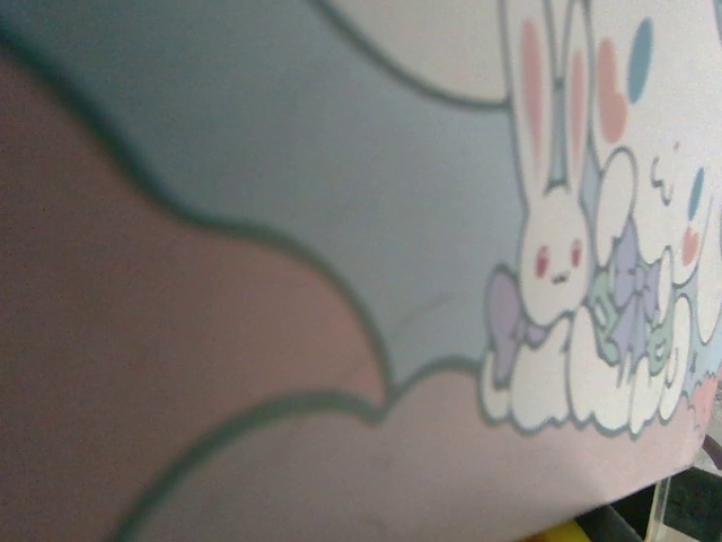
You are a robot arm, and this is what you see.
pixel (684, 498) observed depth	149 mm
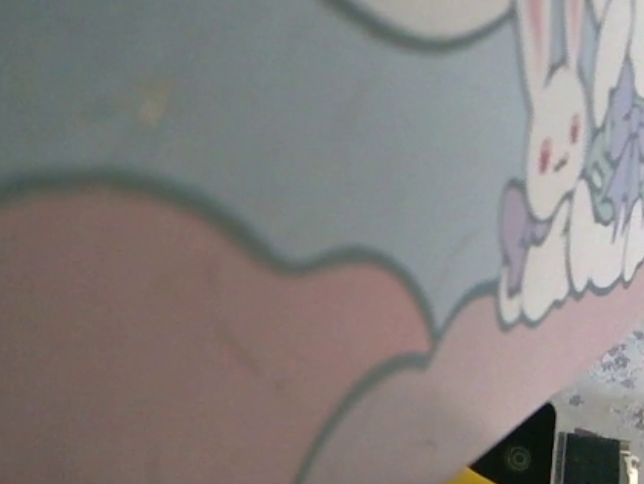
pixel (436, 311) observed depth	61 mm
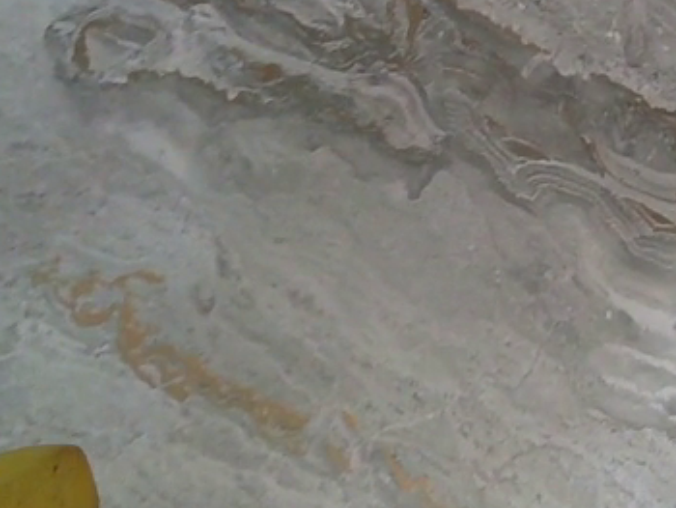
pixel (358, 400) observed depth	199 mm
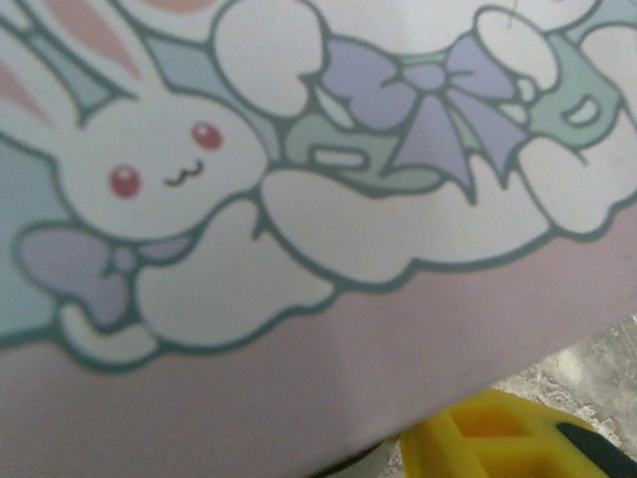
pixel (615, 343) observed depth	132 mm
